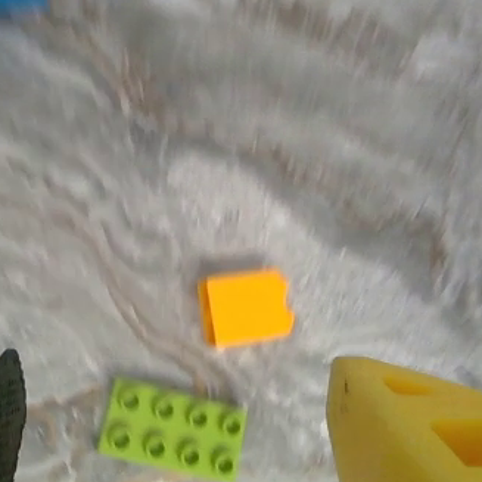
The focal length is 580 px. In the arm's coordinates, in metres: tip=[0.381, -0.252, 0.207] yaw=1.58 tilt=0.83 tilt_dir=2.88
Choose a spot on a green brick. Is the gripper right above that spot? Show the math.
Green brick: pixel (173, 428)
Spot straight below the gripper: (58, 382)
Offset right in the image ≈ 0.051 m
Offset up in the image ≈ -0.019 m
Image right, in the arm's axes = (cos(yaw), sin(yaw)) = (cos(1.58), sin(1.58)) = (-0.009, 1.000)
Image up, in the arm's axes = (-sin(yaw), cos(yaw)) = (-1.000, -0.009)
Move = offset right × image right + offset up × image up = 0.051 × (-0.009, 1.000) + (-0.019) × (-1.000, -0.009) = (0.019, 0.051) m
New position = tip + move = (0.381, -0.252) + (0.019, 0.051) = (0.400, -0.201) m
Distance to move = √(0.019² + 0.051²) = 0.054 m
Lined up (within 0.02 m)? 0.054 ≥ 0.02, so no
